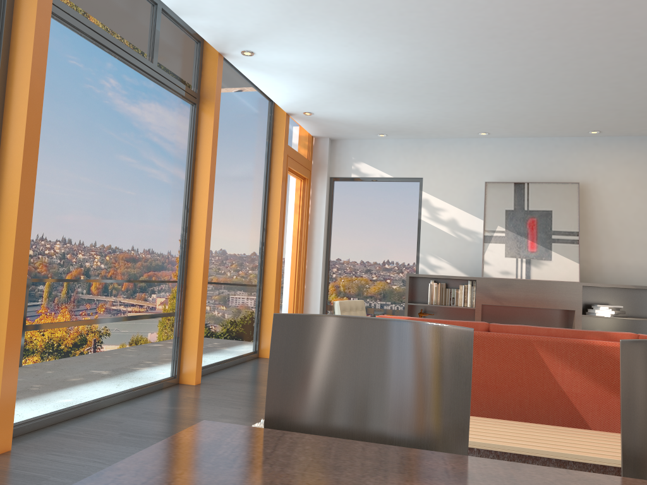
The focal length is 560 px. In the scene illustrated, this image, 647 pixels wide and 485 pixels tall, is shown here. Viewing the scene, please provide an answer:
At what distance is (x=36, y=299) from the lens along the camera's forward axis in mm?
3519

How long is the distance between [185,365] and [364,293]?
366 cm

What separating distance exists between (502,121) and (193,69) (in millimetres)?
3939

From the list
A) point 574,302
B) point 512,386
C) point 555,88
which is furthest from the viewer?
point 574,302

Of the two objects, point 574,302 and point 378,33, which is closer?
point 378,33

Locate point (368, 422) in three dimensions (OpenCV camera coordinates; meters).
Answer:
(0.11, 0.45, 1.36)

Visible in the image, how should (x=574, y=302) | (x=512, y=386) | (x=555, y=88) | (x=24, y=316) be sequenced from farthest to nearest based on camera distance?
(x=574, y=302) > (x=555, y=88) > (x=24, y=316) > (x=512, y=386)

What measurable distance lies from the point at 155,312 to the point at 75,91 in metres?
1.95

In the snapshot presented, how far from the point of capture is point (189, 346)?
5193 mm

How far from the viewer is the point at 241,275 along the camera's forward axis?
21.4 feet

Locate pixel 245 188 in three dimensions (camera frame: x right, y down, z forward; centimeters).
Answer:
(-91, -58, 656)

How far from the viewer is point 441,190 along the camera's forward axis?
26.4ft

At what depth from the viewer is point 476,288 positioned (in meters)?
7.16

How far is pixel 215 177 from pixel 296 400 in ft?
13.9

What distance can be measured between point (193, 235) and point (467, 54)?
9.91 feet

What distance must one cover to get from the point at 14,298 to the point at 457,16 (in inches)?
144

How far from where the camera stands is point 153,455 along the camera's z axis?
1.05 m

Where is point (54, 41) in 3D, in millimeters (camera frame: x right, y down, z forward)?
(-1723, -1258, 3590)

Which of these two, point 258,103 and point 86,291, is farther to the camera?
point 258,103

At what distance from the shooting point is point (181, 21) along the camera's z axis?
16.4 ft

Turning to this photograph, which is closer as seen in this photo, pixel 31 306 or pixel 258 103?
pixel 31 306

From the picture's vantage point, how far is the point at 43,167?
354cm

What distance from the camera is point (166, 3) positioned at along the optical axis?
4435 millimetres
